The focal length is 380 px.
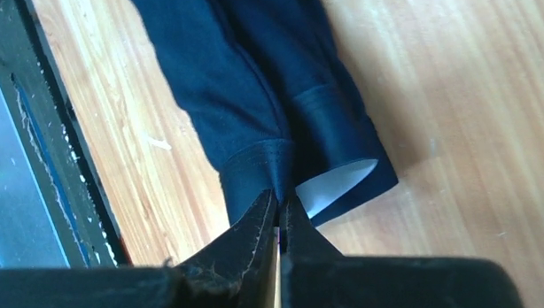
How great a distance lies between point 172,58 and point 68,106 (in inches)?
9.49

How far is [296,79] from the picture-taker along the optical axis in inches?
5.98

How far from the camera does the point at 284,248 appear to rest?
0.09 metres

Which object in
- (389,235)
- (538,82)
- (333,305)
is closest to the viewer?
(333,305)

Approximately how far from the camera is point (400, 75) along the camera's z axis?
148 mm

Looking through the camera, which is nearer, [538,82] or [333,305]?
[333,305]

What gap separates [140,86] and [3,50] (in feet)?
0.85

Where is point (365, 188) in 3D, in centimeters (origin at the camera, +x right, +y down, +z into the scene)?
(3.9, 1.4, 15.7)

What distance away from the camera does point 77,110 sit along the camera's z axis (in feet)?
1.15

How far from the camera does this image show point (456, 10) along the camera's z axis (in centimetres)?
12.9

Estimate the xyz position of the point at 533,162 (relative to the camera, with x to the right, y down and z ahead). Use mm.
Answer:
(90, 3, 124)

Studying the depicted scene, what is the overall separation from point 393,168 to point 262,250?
0.09 metres

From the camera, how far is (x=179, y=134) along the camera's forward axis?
257 millimetres

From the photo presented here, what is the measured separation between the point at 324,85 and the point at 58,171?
36.7 centimetres

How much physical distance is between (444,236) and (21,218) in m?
0.57

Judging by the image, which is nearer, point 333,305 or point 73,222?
point 333,305

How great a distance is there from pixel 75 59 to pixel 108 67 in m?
0.06

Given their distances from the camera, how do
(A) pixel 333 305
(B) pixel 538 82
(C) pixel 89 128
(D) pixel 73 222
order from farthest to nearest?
(D) pixel 73 222 > (C) pixel 89 128 > (B) pixel 538 82 > (A) pixel 333 305

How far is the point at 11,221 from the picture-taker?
1.921ft

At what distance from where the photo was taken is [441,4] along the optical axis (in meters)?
0.13

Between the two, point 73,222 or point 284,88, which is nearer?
point 284,88

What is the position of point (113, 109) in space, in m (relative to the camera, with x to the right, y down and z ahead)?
(-0.124, -0.035, 0.306)

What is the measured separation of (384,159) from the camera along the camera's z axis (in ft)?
0.51
